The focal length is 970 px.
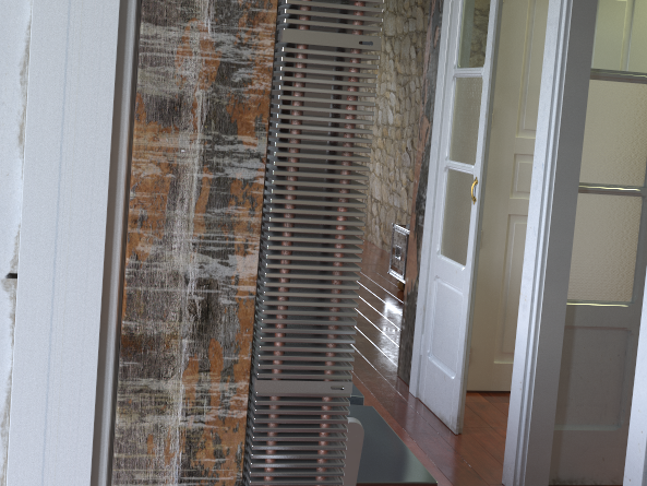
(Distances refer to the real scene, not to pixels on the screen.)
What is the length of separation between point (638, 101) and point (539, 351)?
3.36ft

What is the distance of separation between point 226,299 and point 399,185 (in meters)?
8.14

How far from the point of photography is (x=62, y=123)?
105 cm

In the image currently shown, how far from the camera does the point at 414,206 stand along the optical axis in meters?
5.05

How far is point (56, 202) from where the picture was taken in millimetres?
1062

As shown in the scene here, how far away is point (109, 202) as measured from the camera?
1089 mm

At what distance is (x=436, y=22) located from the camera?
482 cm

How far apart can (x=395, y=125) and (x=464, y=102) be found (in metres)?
5.03

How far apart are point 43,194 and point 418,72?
7.96 meters

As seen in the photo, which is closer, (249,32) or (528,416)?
(249,32)

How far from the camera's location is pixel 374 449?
2.18 metres

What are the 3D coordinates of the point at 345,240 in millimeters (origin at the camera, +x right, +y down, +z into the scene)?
(25, -3, 1109)

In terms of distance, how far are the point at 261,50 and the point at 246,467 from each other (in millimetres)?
492

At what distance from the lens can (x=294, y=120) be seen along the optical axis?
108cm

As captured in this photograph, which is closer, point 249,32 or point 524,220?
point 249,32

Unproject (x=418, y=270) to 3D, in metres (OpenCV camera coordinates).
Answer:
(0.48, 0.14, 4.95)

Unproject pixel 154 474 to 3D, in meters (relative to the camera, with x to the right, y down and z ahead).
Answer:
(-0.20, 0.27, 1.13)

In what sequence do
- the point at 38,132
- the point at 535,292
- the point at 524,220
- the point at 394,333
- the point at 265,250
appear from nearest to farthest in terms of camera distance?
the point at 38,132 → the point at 265,250 → the point at 535,292 → the point at 524,220 → the point at 394,333

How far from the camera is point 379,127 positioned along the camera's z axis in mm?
9959

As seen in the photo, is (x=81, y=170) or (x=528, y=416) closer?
(x=81, y=170)

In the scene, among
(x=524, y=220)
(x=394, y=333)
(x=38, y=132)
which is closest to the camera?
(x=38, y=132)

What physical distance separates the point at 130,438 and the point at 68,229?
25 cm

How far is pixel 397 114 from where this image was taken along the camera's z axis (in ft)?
30.7
